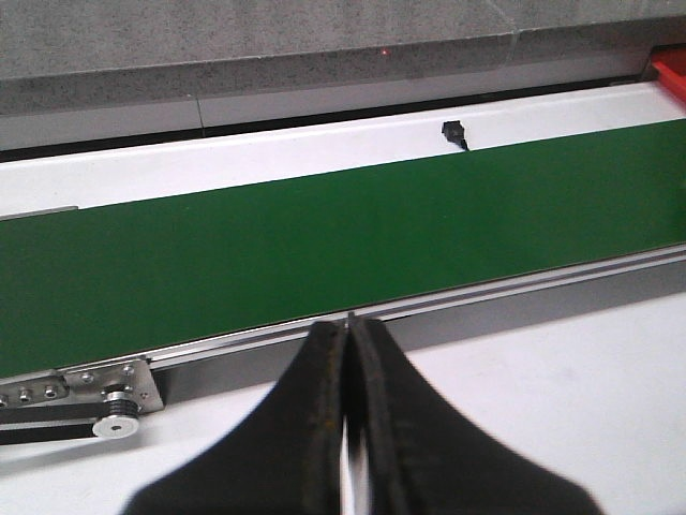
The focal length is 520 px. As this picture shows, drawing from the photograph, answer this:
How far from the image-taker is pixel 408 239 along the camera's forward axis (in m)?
0.41

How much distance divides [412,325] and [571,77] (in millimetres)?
450

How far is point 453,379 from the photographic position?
1.332 feet

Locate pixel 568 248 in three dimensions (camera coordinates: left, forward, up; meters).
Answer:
(-0.172, 0.405, -0.011)

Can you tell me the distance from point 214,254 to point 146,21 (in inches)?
14.13

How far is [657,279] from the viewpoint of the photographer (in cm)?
47.8

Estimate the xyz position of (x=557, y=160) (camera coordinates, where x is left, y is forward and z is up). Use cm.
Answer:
(-19.5, 48.2, 6.7)

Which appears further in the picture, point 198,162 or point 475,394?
point 198,162

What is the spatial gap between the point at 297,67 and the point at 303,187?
0.624 feet

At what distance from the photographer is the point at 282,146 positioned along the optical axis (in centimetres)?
61.2

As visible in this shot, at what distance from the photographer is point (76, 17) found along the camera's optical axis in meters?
0.61

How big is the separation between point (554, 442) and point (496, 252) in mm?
139

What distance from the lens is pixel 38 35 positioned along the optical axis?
58.0 cm

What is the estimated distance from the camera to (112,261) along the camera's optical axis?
39.2 cm

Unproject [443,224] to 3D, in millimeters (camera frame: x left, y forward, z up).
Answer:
(-80, 423, 7)

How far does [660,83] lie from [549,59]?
0.576 ft

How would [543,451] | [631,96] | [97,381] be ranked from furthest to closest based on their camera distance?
[631,96]
[543,451]
[97,381]

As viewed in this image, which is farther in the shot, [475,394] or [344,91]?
[344,91]

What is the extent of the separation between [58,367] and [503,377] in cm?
31.2

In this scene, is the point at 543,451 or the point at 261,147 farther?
the point at 261,147

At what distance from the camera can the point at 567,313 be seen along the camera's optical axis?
1.478 feet

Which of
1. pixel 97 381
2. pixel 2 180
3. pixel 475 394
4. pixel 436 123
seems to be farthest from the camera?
pixel 436 123

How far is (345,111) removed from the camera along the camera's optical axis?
0.65m
